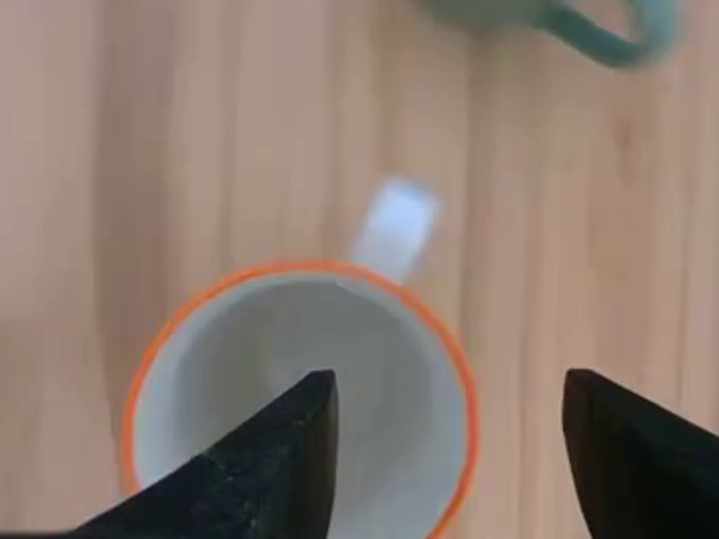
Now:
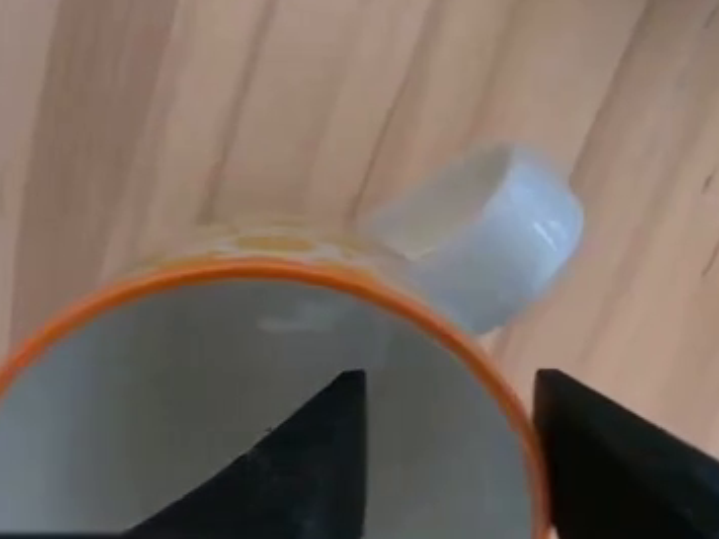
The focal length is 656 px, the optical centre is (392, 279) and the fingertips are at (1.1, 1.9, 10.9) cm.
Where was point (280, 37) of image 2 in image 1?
[242, 155]
